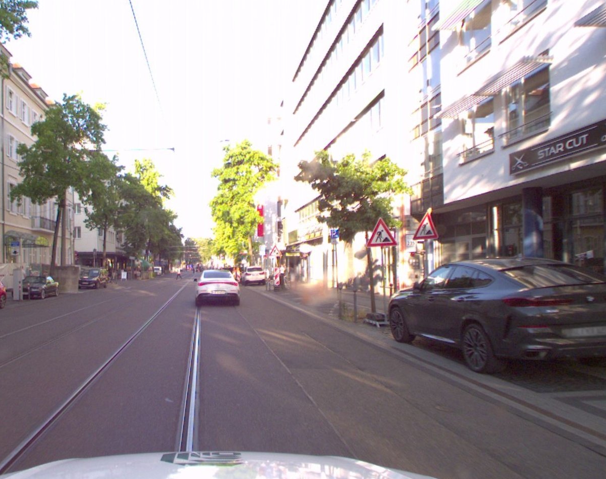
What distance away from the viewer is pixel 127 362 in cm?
745

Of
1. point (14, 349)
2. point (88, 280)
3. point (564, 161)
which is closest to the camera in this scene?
point (14, 349)

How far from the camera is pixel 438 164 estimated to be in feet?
77.4

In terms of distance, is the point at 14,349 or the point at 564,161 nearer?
the point at 14,349

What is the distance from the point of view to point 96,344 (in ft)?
29.8

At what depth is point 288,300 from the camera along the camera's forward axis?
23.3m

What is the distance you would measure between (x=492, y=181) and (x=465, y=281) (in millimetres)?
8759

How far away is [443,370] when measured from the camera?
8011mm

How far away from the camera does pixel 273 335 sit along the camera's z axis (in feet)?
36.2

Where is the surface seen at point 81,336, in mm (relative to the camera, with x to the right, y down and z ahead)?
(-4954, 2143, 10112)

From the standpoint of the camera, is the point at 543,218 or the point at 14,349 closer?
the point at 14,349

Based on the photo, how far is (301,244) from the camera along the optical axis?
151ft

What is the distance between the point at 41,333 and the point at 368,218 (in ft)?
30.6

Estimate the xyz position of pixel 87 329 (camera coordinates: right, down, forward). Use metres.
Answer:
(-5.37, 2.21, 11.31)

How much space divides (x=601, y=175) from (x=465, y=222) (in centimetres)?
694

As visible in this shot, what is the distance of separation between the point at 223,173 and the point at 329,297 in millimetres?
29990

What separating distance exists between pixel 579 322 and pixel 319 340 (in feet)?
15.4

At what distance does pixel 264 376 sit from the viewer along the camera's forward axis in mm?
6734

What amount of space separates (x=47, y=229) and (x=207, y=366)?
123ft

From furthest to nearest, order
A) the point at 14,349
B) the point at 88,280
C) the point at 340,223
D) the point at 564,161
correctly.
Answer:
1. the point at 88,280
2. the point at 340,223
3. the point at 564,161
4. the point at 14,349

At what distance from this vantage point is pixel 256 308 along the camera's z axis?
18395mm

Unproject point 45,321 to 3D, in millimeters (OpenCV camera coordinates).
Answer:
(-7543, 2358, 13036)

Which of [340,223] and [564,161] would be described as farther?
[340,223]
